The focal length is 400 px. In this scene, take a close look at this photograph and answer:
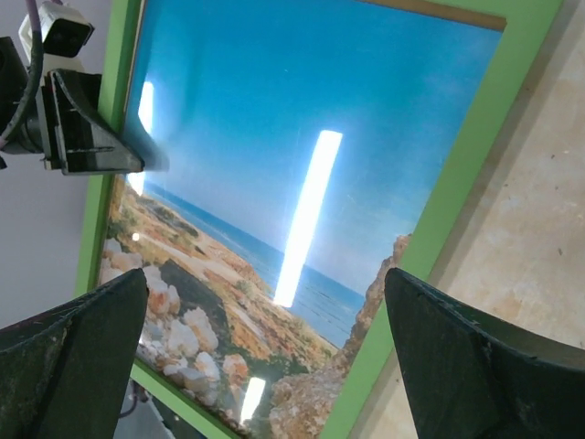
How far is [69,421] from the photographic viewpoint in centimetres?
8.8

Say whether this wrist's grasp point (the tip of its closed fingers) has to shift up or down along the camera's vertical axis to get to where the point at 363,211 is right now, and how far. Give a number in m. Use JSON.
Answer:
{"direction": "up", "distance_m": 0.027}

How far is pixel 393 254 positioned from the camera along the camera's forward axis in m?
0.279

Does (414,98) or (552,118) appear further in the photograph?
(414,98)

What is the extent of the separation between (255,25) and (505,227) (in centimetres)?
23.3

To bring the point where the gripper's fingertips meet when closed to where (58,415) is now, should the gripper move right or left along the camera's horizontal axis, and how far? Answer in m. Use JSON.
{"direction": "left", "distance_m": 0.041}

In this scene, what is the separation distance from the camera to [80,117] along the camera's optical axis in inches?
14.34

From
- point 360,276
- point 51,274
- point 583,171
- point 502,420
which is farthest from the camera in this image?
point 51,274

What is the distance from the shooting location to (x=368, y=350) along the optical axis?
298 millimetres

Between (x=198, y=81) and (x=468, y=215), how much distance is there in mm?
242

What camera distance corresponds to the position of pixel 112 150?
0.363 meters

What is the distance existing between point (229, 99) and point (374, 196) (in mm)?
147

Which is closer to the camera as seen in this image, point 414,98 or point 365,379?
point 414,98

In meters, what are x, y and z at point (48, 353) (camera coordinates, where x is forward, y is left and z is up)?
(0.079, 0.051, -0.028)

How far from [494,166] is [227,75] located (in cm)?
21.4

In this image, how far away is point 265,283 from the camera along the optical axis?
0.339 meters

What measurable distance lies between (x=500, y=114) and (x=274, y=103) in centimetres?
15.8

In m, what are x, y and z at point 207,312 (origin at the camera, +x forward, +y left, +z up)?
(0.379, 0.083, -0.090)

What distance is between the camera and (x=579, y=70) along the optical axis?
8.69 inches

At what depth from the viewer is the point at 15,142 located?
403mm

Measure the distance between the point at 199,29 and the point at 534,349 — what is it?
13.41 inches

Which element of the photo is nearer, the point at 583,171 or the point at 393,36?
the point at 583,171

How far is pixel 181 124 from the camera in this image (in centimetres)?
35.7

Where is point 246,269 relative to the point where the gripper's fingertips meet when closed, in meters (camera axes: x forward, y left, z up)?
(0.199, 0.031, -0.022)

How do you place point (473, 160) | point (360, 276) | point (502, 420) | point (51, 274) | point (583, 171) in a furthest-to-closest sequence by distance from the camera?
1. point (51, 274)
2. point (360, 276)
3. point (473, 160)
4. point (583, 171)
5. point (502, 420)

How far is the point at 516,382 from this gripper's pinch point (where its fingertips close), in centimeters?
9.2

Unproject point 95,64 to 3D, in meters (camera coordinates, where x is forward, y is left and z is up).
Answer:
(0.671, 0.343, 0.270)
